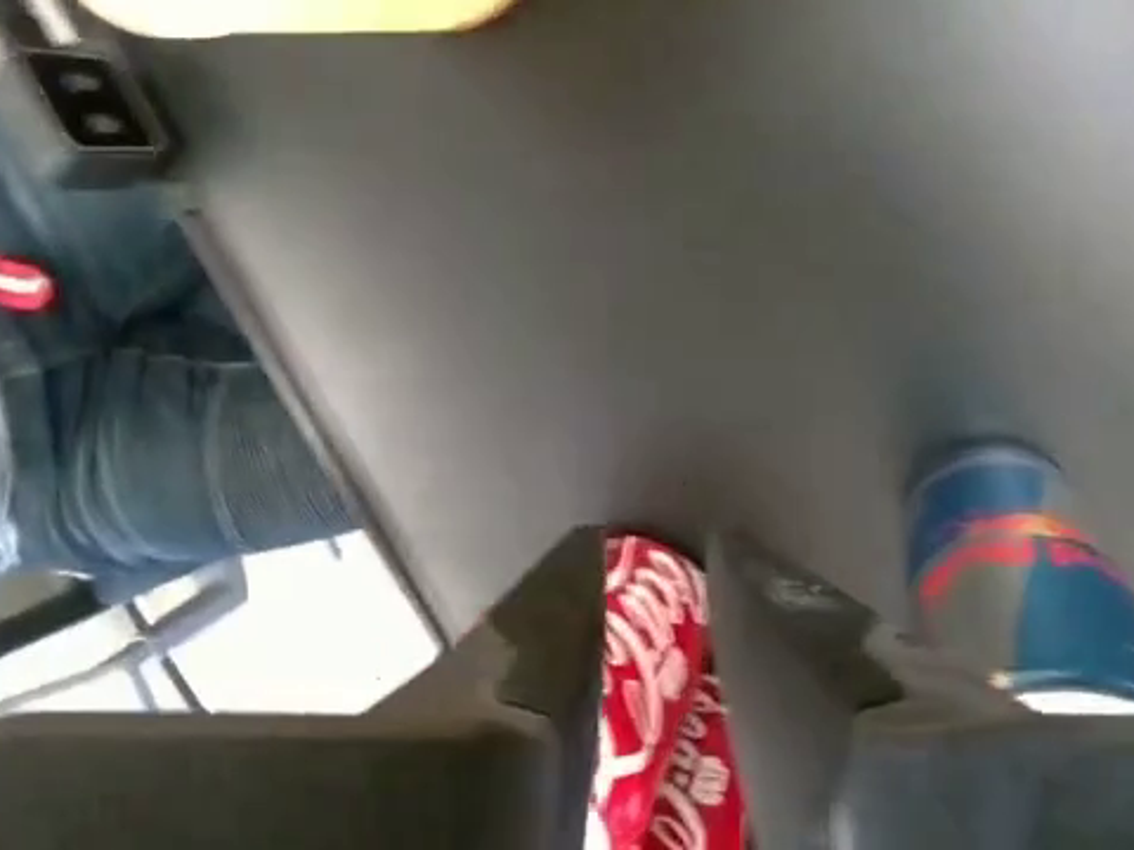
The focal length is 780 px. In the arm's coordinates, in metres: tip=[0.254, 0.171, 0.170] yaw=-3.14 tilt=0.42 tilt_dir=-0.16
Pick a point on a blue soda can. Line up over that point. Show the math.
Blue soda can: at (1028, 603)
Spot straight below the gripper: (818, 349)
Error right in the picture ~ 0.060 m
Error up in the picture ~ -0.035 m
Picture right, in the arm's axes = (cos(yaw), sin(yaw)) = (cos(-3.14), sin(-3.14)) = (-1.000, -0.002)
Picture up, in the arm's axes = (-sin(yaw), cos(yaw)) = (0.002, -1.000)
Move = error right * picture right + error up * picture up = 0.060 * (-1.000, -0.002) + (-0.035) * (0.002, -1.000) = (-0.060, 0.035) m
Target = tip + move = (0.254, 0.171) + (-0.060, 0.035) = (0.194, 0.206) m
Distance to move = sqrt((-0.060)**2 + 0.035**2) = 0.069 m
Lined up before the move (within 0.02 m)? 0.069 >= 0.02, so no
